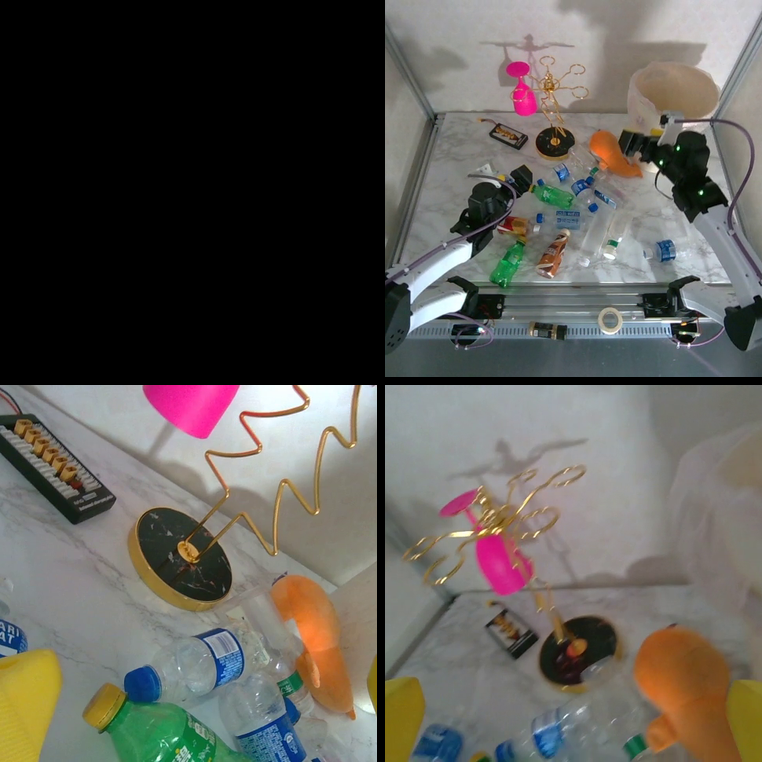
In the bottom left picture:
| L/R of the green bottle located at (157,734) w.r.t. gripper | left |
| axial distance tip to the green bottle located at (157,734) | 6.1 cm |
